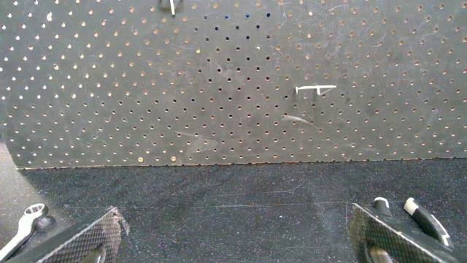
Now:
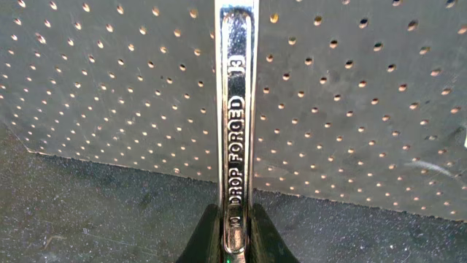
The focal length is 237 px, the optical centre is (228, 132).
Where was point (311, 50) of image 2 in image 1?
[208, 55]
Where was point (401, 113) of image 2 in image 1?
[264, 84]
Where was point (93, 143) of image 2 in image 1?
[76, 147]
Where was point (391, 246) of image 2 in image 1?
[292, 179]
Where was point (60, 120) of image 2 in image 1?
[53, 129]
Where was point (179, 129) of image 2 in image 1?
[141, 120]
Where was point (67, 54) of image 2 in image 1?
[71, 74]
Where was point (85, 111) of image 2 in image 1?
[74, 117]
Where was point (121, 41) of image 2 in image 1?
[107, 62]
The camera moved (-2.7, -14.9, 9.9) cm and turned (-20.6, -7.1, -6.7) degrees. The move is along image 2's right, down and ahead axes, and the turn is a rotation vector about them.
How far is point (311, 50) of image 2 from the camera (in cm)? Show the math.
In image 1: (208, 55)
Lens distortion: small
Corrected for the turn = (208, 55) rotated by (20.6, 7.1, 6.7) degrees = (253, -57)
Disparity in y = -57 - 50 = -107 px
Pixels from centre = -57 - 132 = -189 px
Depth = (focal length × move down - pixels from centre × move ahead) / disparity = (237 × (-14.9) - (-189) × 9.9) / (-107) = (-3531.3 - (-1871.1)) / (-107) = -1660.2 / (-107) = 15.5 cm
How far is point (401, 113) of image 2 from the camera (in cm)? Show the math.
In image 1: (264, 84)
Lens distortion: small
Corrected for the turn = (264, 84) rotated by (20.6, 7.1, 6.7) degrees = (315, -12)
Disparity in y = -12 - 113 = -125 px
Pixels from centre = -12 - 132 = -144 px
Depth = (focal length × move down - pixels from centre × move ahead) / disparity = (237 × (-14.9) - (-144) × 9.9) / (-125) = (-3531.3 - (-1425.6)) / (-125) = -2105.7 / (-125) = 16.8 cm
